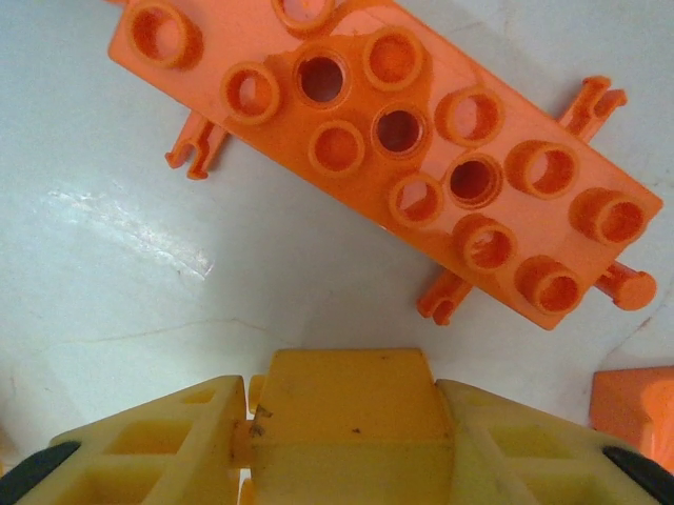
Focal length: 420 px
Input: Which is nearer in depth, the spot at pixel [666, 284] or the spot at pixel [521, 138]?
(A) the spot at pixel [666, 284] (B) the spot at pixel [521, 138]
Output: (B) the spot at pixel [521, 138]
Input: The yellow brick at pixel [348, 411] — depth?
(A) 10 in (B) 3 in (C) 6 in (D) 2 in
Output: (B) 3 in
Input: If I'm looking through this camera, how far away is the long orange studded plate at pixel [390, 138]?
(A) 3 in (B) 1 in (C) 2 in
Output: (A) 3 in
